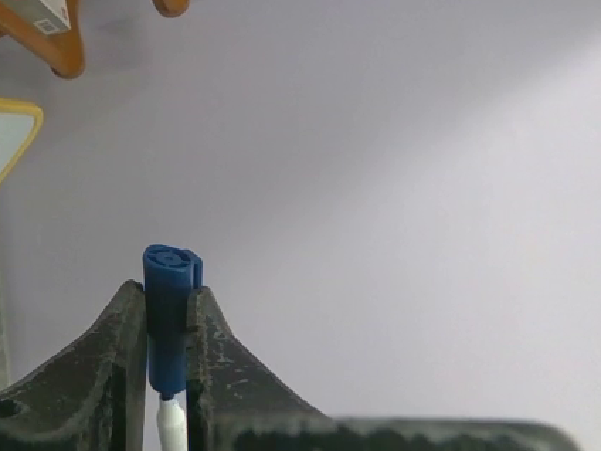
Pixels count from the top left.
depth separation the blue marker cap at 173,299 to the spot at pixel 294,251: 0.64 metres
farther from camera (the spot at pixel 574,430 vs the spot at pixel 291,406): the spot at pixel 574,430
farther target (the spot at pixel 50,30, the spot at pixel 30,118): the spot at pixel 50,30
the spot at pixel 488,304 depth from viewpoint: 0.76 metres
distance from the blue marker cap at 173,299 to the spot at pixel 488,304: 0.68 metres
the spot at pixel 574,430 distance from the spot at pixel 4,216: 0.75 metres
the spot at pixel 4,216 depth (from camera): 0.79 metres
